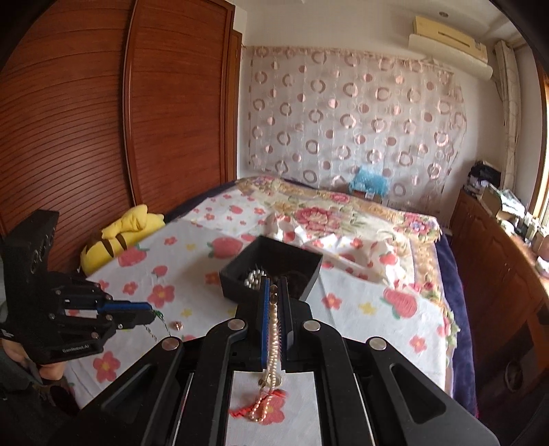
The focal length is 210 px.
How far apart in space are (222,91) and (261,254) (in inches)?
48.49

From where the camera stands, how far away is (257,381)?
221mm

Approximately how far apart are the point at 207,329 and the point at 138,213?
56.2 centimetres

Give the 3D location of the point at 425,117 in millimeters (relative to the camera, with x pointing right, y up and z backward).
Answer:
(1381, 1039, -1342)

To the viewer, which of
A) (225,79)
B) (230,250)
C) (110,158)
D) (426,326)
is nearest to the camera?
(426,326)

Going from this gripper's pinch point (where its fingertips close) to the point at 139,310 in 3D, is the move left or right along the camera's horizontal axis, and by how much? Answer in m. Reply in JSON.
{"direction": "left", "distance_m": 0.132}

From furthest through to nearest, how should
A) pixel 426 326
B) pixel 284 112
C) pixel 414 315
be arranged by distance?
pixel 284 112, pixel 414 315, pixel 426 326

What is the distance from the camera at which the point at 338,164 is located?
1.975m

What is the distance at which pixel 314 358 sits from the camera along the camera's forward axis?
0.067 meters

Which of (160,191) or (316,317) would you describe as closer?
(316,317)

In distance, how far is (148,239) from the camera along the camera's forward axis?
46.7 centimetres

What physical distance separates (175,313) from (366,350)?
0.321 metres

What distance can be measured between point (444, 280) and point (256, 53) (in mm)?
2548

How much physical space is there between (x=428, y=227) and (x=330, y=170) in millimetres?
1198

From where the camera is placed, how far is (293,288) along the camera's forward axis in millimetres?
339

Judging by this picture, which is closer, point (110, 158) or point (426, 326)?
point (426, 326)

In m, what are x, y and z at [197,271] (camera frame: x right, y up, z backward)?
(-0.149, -0.079, -0.389)

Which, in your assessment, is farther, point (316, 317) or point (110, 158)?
point (110, 158)

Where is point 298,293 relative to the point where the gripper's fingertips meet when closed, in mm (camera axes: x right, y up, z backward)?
(39, -63, -200)

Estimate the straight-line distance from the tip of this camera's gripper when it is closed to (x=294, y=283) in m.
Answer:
0.233

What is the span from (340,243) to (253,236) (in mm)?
407

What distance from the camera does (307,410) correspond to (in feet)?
0.608

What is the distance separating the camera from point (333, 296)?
1.154 feet

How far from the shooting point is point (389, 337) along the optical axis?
0.888 feet

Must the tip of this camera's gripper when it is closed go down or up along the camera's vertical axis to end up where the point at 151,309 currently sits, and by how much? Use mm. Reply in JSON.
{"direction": "down", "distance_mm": 42}

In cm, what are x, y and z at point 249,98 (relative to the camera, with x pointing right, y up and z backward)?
(-26.4, 145.6, -199.3)

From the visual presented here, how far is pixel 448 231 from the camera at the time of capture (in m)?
1.543
